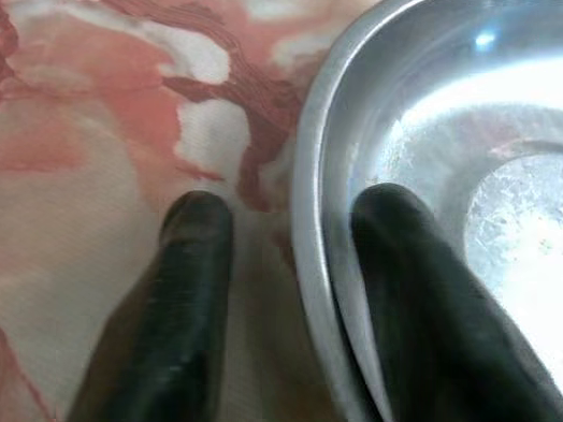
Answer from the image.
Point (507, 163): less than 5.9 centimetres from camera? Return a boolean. False
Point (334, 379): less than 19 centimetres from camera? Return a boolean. True
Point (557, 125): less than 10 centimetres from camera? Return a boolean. False
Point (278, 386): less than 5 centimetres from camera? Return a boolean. False
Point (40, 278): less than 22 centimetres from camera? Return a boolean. True
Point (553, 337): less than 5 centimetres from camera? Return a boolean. False
